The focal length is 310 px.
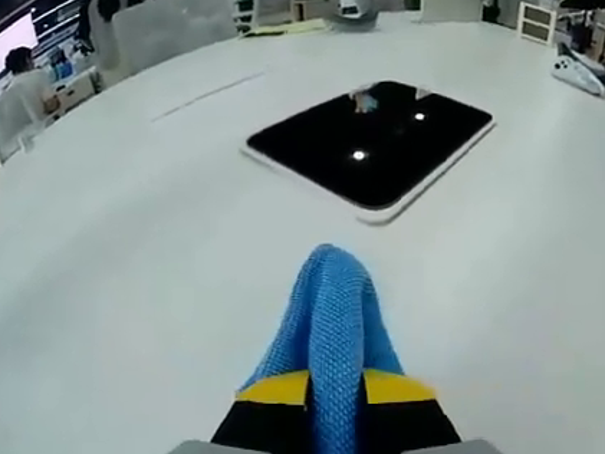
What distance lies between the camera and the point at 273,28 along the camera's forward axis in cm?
92.8

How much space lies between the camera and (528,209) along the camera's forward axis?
0.590 feet

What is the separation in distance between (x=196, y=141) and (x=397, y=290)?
26.2cm

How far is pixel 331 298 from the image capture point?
0.123 m

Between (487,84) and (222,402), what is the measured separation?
516mm

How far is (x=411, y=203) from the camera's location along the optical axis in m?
0.198

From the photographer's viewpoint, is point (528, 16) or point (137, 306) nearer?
point (137, 306)

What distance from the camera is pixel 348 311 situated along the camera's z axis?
0.117 m

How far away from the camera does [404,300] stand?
0.148 metres

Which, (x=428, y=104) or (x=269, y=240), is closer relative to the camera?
(x=269, y=240)

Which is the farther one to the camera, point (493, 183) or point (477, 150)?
point (477, 150)

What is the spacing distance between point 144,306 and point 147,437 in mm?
81

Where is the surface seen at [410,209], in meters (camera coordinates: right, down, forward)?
(0.072, -0.012, 0.194)

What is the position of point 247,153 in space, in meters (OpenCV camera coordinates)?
(-0.050, -0.066, 0.265)

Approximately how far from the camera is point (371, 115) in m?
0.290

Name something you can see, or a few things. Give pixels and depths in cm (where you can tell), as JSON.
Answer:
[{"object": "dark mirror", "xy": [371, 142]}, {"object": "white table", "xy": [137, 259], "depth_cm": 19.5}, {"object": "blue cleaning cloth", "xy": [331, 331], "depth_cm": 10.9}]

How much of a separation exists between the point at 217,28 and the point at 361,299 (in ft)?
3.950

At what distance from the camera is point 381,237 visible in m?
0.180
